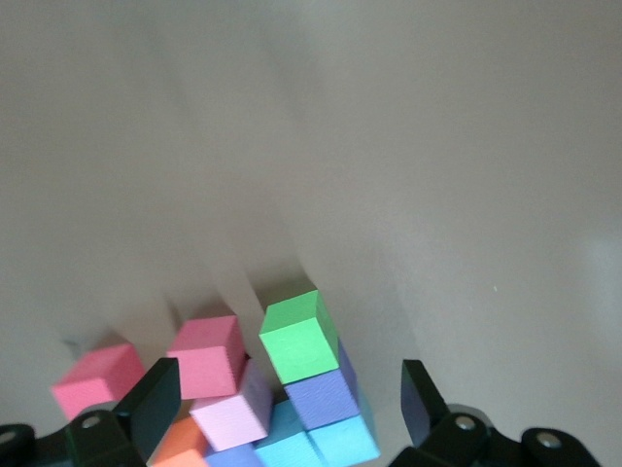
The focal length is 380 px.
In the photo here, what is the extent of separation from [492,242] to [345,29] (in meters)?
0.249

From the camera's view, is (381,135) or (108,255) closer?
(381,135)

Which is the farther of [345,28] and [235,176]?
[235,176]

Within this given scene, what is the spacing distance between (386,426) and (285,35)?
1.465 ft

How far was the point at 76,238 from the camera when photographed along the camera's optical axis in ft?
1.307

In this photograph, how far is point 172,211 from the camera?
385 mm

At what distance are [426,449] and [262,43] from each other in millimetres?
340

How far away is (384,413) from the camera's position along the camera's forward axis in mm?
455

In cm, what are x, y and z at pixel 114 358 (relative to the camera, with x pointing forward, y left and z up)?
(41.1, 22.0, -13.3)

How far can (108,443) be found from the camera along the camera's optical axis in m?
0.092

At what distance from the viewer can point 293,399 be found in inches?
14.77

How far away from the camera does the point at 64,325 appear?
0.433m

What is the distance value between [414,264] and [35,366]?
1.522ft

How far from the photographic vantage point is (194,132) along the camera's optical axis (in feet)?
1.182

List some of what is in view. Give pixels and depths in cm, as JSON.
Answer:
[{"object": "green block", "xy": [296, 339], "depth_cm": 35.6}]

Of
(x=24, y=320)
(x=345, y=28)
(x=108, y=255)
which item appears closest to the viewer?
(x=345, y=28)

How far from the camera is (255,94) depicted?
348 mm

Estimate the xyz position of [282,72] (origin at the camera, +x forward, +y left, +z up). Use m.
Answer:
(0.342, 0.029, 0.150)
